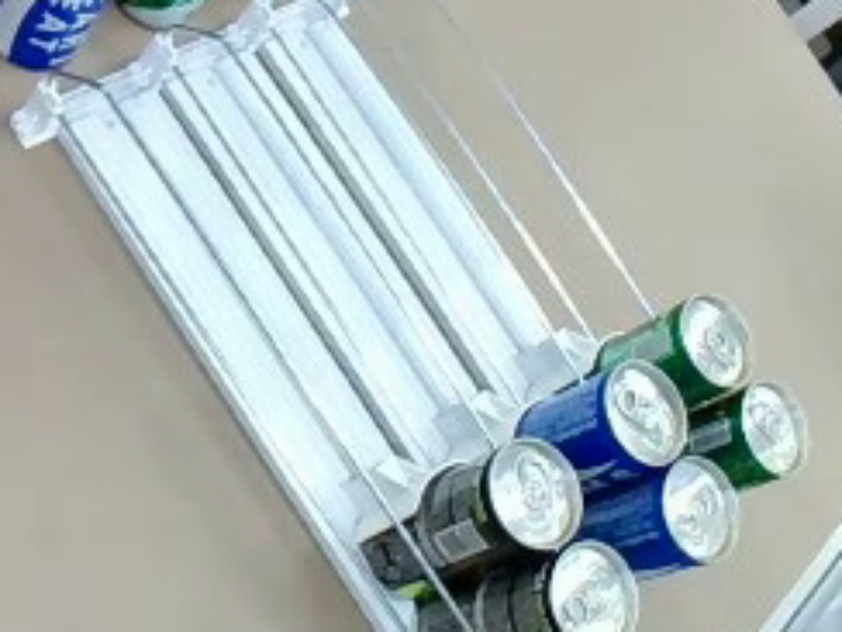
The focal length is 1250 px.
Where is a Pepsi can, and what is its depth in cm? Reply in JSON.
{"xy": [674, 519], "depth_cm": 55.6}
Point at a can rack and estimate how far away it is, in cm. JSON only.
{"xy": [374, 333], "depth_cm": 68.1}
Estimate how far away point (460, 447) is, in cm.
68.1
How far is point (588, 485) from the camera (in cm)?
59.1
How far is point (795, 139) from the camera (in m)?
0.946
